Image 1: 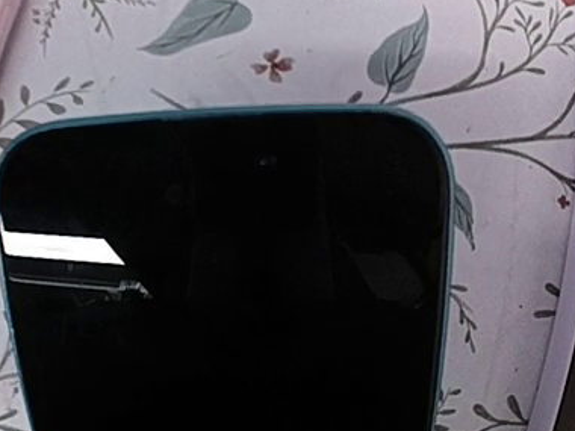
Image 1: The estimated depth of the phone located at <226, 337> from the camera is 79 millimeters.
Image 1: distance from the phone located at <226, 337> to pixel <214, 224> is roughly 18 millimeters
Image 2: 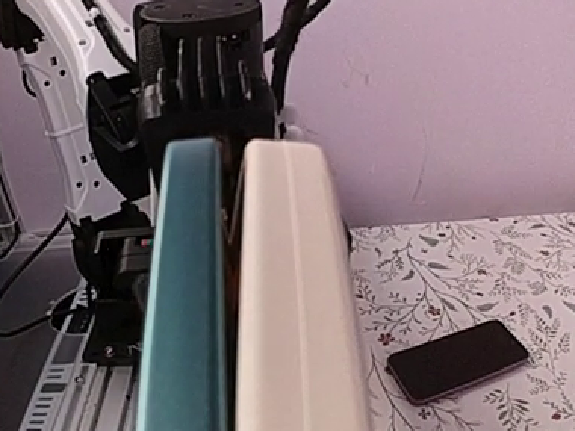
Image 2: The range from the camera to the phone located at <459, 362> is 501 millimeters.
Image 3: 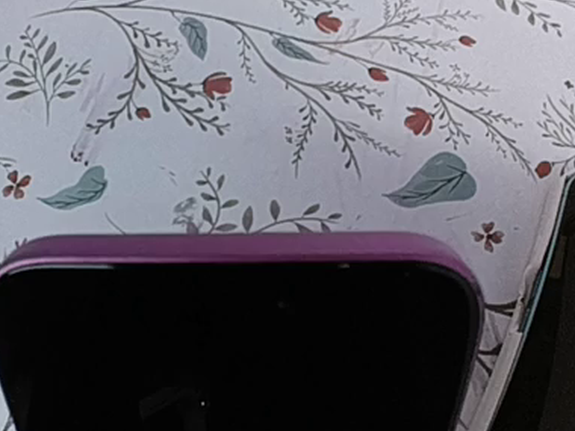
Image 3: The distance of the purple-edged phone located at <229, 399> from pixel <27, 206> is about 144 millimeters.
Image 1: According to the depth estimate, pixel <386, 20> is 150 millimeters from the camera.
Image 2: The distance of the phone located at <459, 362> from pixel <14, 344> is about 521 millimeters.
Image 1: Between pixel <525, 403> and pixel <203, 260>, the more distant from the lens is pixel <525, 403>.
